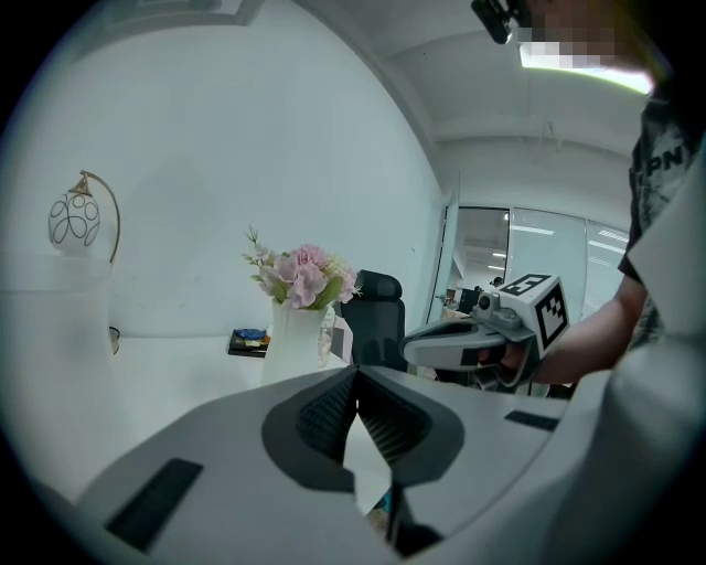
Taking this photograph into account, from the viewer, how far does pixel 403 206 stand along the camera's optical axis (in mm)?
1209

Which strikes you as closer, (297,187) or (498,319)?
(498,319)

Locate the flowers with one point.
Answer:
[305, 276]

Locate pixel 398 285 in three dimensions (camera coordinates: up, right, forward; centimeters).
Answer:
(-1.0, 29.3, 108.6)

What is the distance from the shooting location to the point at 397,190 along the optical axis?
1.114 metres

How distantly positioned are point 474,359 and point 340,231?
74.9 cm

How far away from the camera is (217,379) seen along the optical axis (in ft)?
0.950

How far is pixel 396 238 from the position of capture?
1.209 m

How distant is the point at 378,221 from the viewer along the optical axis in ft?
3.292

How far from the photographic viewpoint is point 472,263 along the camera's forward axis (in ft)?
8.047

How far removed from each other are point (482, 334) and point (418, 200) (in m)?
1.589

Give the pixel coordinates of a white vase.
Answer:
(295, 342)

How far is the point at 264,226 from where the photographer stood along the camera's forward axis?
0.514 meters

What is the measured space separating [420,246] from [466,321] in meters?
1.567

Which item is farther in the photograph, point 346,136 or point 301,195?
point 346,136

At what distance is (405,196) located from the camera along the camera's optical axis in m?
1.215

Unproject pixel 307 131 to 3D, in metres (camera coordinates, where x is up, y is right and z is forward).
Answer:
(0.629, -0.196, 0.531)

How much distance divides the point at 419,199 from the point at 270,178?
1.384 metres

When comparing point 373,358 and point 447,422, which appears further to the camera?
point 373,358
